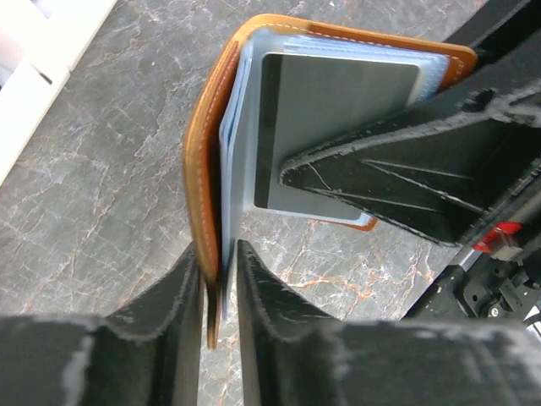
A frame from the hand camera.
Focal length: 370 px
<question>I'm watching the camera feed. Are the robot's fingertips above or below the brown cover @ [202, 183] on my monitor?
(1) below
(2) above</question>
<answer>1</answer>
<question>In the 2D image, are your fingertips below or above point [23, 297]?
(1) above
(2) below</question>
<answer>1</answer>
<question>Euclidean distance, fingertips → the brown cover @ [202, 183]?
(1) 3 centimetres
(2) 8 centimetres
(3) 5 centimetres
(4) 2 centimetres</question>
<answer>3</answer>
